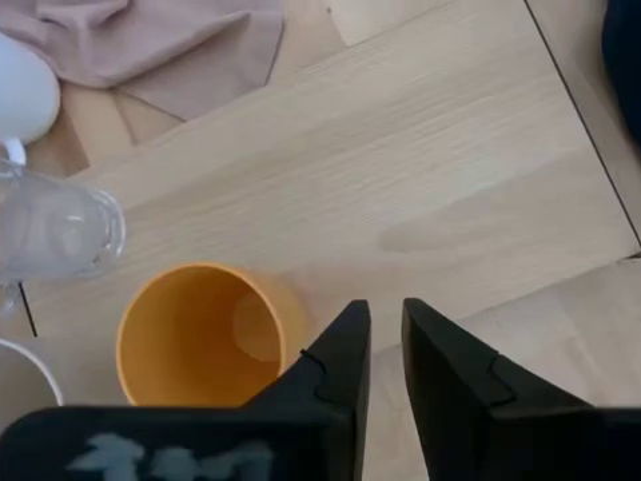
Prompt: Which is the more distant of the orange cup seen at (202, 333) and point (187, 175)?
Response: point (187, 175)

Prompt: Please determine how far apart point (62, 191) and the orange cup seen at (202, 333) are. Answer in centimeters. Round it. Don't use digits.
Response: fourteen centimetres

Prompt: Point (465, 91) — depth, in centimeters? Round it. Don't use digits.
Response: twenty-eight centimetres

